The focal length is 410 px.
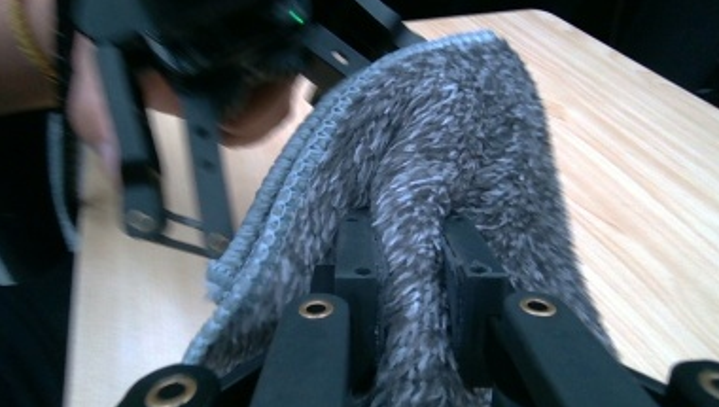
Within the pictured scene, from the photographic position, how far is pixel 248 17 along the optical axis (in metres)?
0.121

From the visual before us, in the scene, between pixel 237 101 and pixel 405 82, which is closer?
pixel 405 82

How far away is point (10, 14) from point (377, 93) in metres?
0.210

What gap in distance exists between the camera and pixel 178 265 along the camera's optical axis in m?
0.256

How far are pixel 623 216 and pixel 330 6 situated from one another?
0.910ft

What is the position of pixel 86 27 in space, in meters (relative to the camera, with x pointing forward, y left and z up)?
(0.111, 0.073, 0.047)

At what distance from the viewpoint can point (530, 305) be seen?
0.070 meters

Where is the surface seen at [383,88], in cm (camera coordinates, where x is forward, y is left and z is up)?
(9.7, -0.6, 2.7)

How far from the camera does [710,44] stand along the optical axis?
1.160 m

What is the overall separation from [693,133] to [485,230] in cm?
42.0

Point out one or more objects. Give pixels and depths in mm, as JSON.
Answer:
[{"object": "grey cloth", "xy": [439, 175], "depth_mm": 95}]

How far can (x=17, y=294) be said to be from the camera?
1.036 ft

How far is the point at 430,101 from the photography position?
0.099m

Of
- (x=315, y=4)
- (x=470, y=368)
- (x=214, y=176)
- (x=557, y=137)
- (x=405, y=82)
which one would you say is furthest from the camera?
(x=557, y=137)

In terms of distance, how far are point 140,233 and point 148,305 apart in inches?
5.62

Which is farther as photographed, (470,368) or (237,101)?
(237,101)

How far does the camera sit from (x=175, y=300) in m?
0.239

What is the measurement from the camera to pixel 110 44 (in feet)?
0.369
